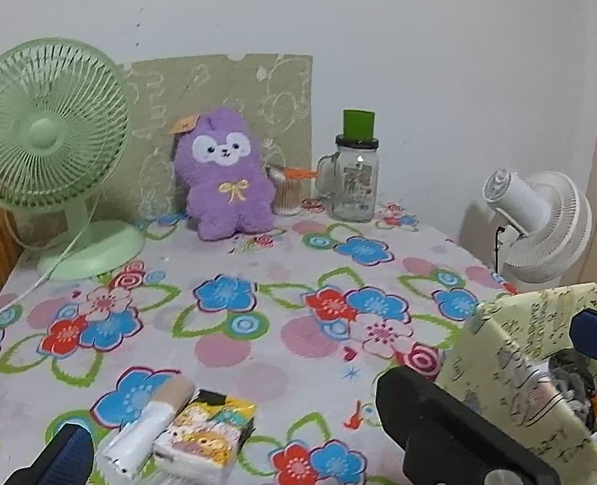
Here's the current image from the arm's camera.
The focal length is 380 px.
[request] How far does the purple plush toy at x=225, y=173 lie from the point of view of this shot? (Unit: centimetres) No need to be exact.
[reply] 57 cm
[request] Of the yellow-green fabric basket at x=526, y=382 and the spot at pixel x=397, y=338, which one is farther from the camera?
[reply] the spot at pixel x=397, y=338
[request] What distance is the spot at pixel x=15, y=189 from the camera at? (Unit: centimetres) No need to be exact.
[reply] 36 cm
